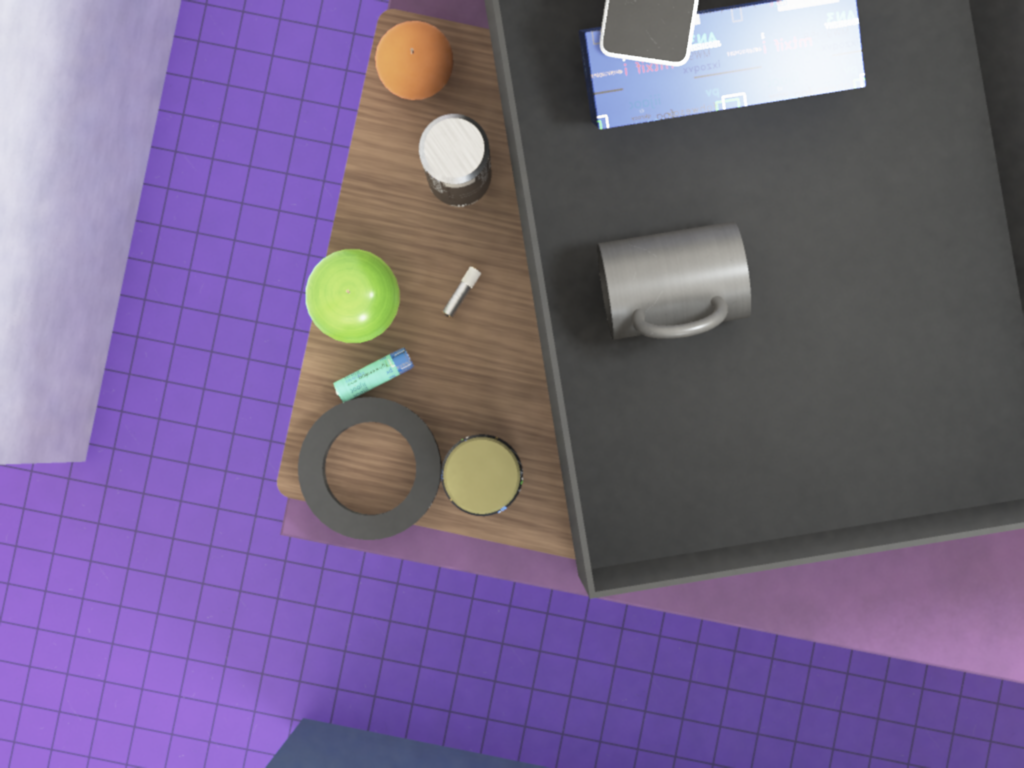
**the roll of tape at pixel (x=320, y=487) how wide**
Roughly 0.11 meters

**Before I do anything, I need to know how wide the mug at pixel (x=674, y=282) is.**
Roughly 0.11 meters

